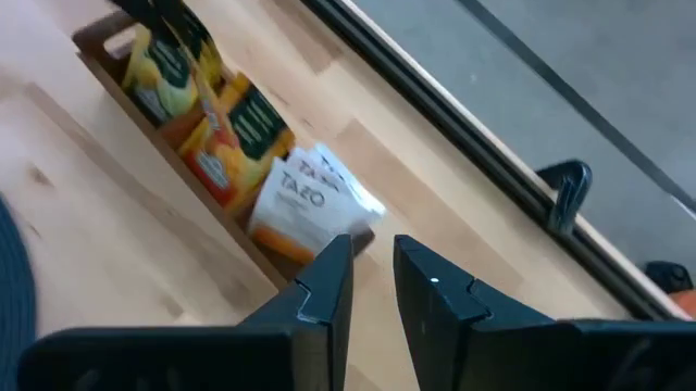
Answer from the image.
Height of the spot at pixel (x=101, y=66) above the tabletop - 1.8 inches
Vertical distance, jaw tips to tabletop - 7.9 inches
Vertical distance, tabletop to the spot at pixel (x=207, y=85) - 2.4 inches
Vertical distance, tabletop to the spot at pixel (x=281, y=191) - 2.3 inches
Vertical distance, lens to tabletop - 12.0 inches
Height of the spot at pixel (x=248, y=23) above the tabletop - 0.0 inches
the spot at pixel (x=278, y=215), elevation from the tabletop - 1.7 inches
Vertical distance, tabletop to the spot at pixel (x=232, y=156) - 1.6 inches
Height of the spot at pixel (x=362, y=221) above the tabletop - 2.5 inches
